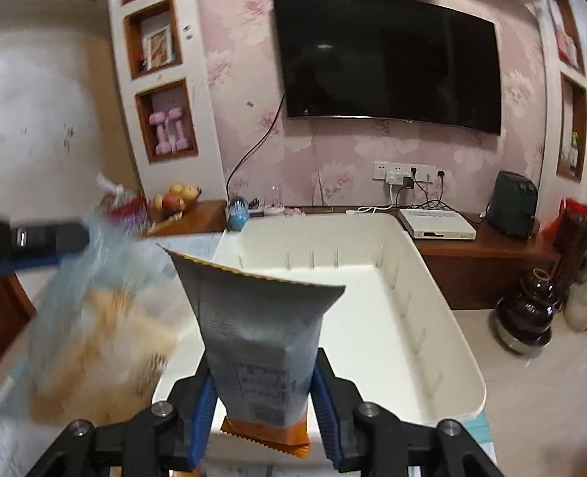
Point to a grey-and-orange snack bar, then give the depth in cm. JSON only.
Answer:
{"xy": [259, 347], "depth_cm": 7.6}

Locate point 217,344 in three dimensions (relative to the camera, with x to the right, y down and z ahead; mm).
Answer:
(-23, 32, 80)

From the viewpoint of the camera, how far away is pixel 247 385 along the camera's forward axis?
8.5 cm

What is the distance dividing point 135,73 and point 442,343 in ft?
5.14

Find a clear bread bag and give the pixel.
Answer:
[101,337]

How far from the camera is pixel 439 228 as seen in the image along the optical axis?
113.4 centimetres

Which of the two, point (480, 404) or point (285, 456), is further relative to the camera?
point (285, 456)

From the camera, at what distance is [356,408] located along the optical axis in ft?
0.24

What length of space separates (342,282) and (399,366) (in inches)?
6.43

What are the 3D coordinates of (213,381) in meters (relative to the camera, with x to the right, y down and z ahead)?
(-0.029, 0.051, 0.090)

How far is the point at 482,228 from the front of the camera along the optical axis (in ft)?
4.02

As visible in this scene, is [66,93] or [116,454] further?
[66,93]

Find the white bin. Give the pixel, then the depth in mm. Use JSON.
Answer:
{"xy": [440, 328], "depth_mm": 231}

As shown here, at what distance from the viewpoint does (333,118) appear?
126.5cm

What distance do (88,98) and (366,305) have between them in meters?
2.82

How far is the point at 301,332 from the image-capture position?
7.5cm

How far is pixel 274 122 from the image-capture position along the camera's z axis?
4.250 feet

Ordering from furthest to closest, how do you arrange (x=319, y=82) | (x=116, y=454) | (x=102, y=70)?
1. (x=102, y=70)
2. (x=319, y=82)
3. (x=116, y=454)

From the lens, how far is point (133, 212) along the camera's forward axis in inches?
40.30

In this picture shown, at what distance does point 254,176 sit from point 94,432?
4.704 feet
